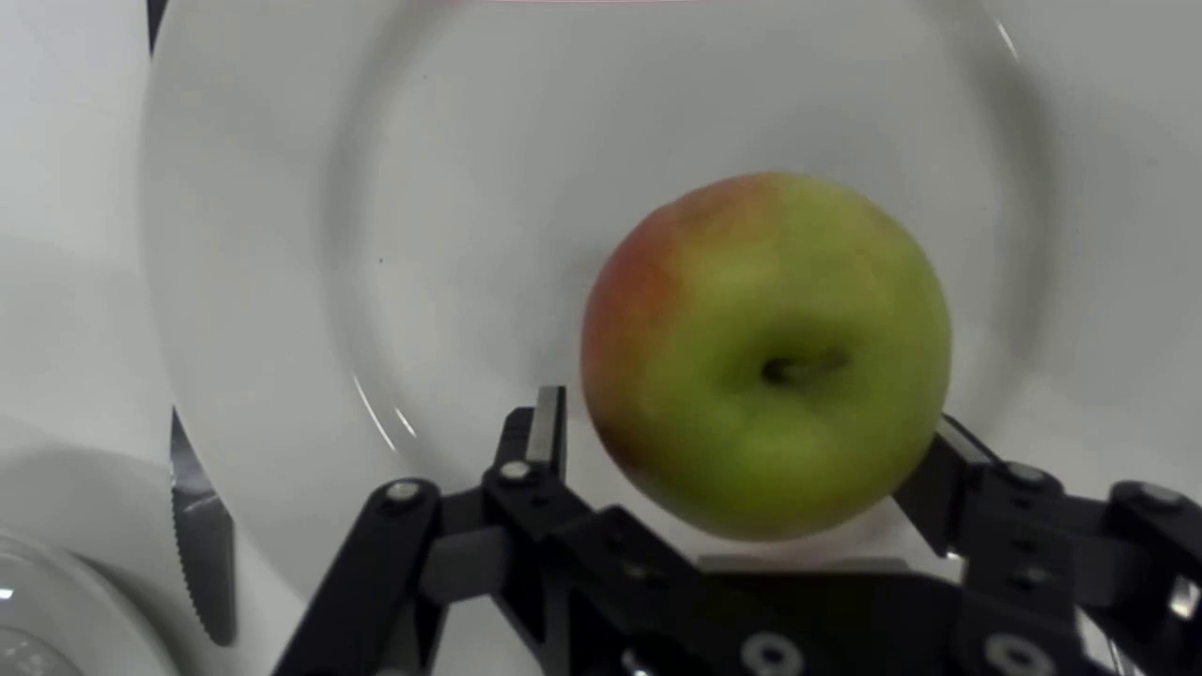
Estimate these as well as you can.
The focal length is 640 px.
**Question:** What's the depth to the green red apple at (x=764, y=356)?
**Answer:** approximately 119 mm

